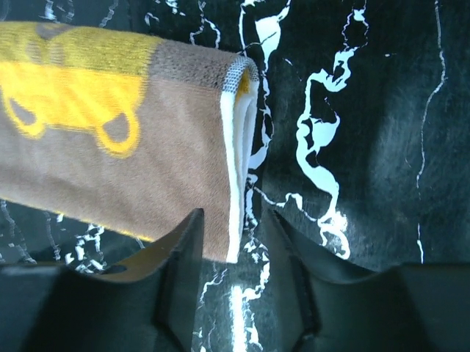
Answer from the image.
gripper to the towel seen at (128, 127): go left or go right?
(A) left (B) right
(A) left
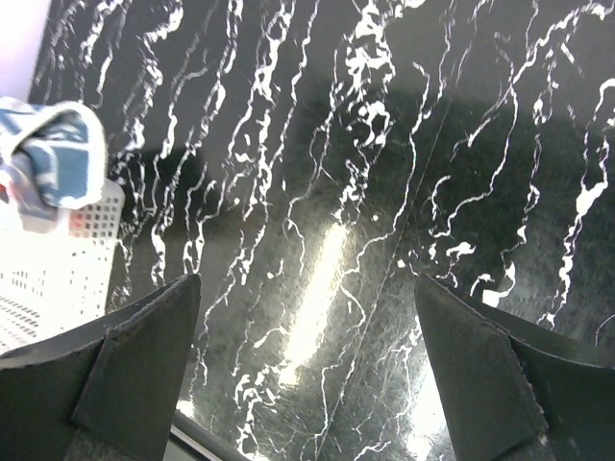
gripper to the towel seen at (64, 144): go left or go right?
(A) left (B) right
(A) left
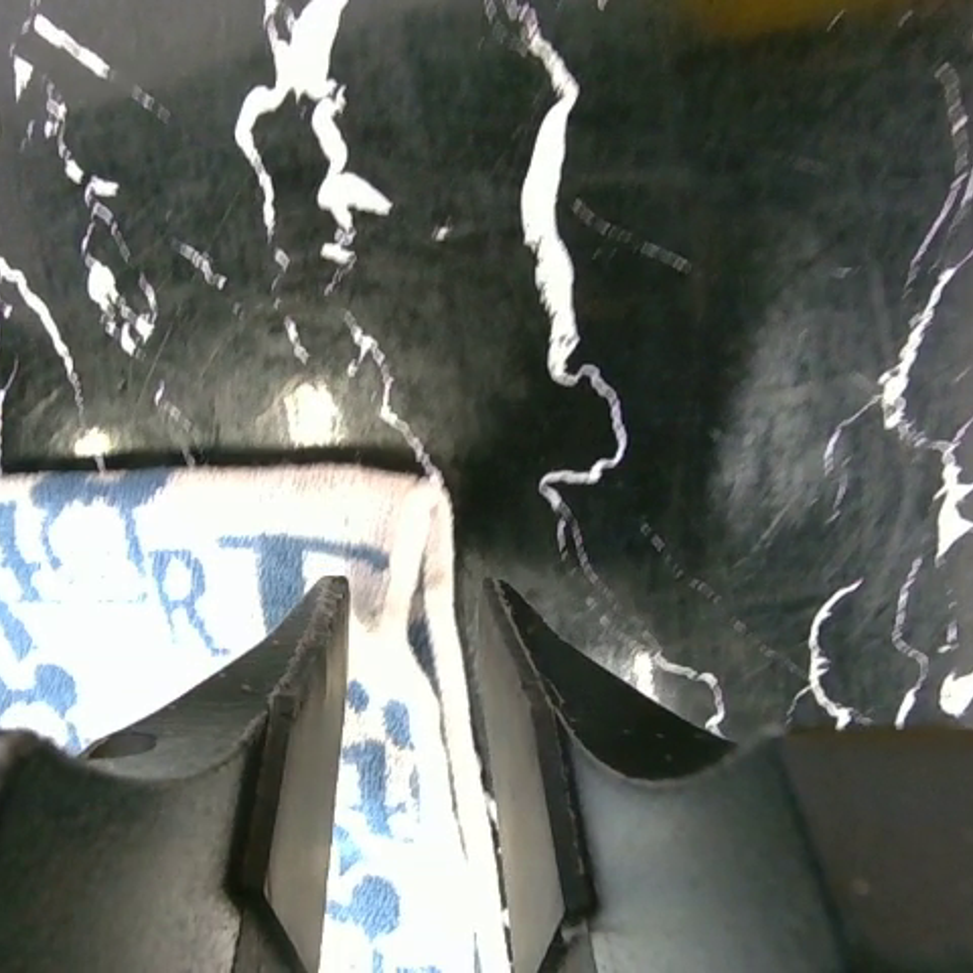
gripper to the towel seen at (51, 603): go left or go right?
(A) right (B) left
(B) left
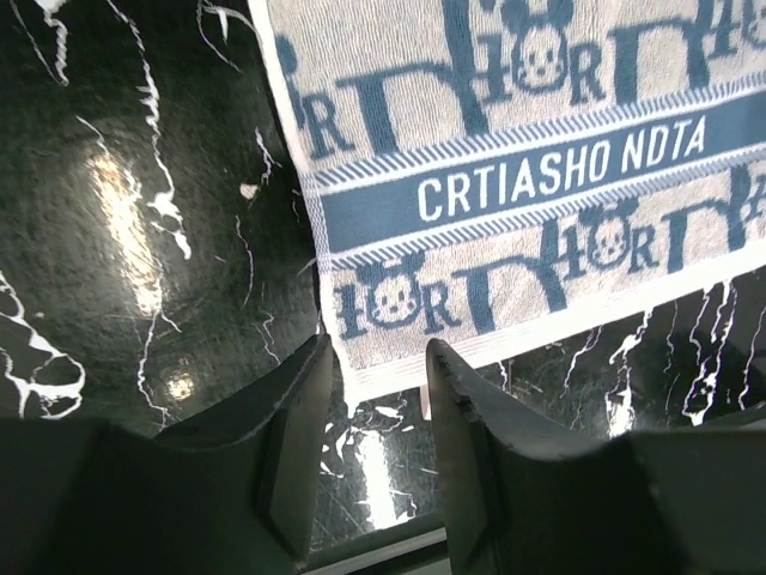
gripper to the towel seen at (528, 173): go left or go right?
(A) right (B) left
(A) right
